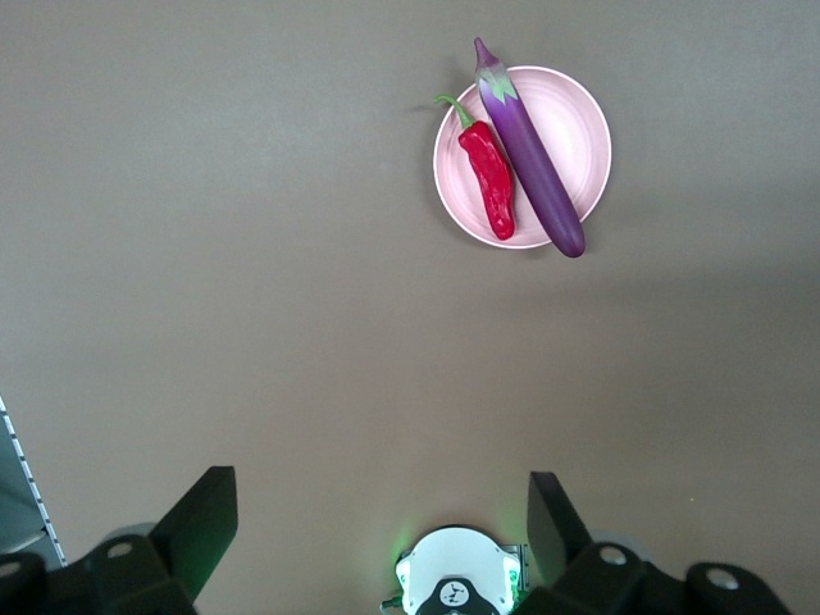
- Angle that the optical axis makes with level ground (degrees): 73 degrees
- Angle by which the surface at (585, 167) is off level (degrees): 24 degrees
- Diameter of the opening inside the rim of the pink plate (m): 0.187 meters
